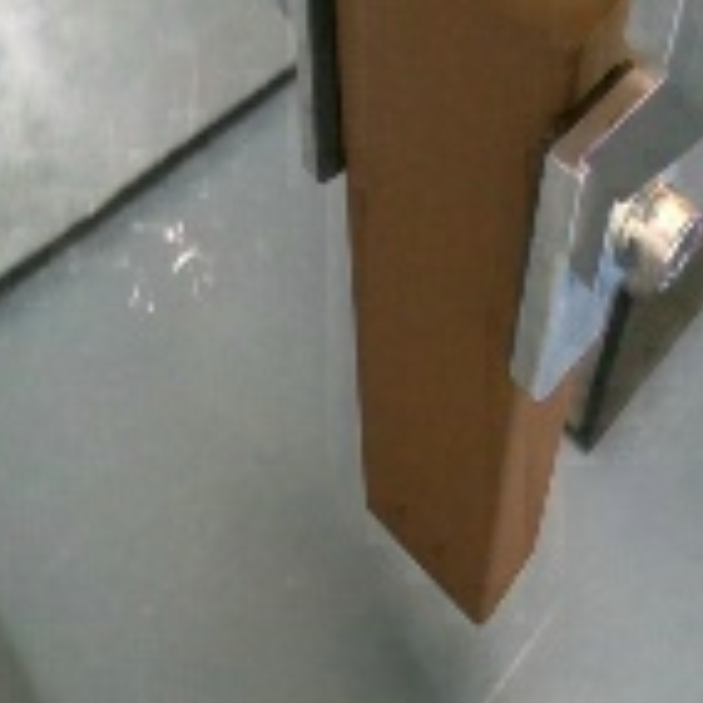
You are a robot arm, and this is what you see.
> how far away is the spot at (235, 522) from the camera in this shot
Depth: 30.6 centimetres.
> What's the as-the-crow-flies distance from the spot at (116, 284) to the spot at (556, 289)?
Looks like 28.8 centimetres.
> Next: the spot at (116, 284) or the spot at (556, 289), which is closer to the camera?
I'd say the spot at (556, 289).
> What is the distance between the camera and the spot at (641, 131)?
9.9 centimetres, roughly.
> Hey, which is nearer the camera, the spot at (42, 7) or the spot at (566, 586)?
The nearer one is the spot at (566, 586).
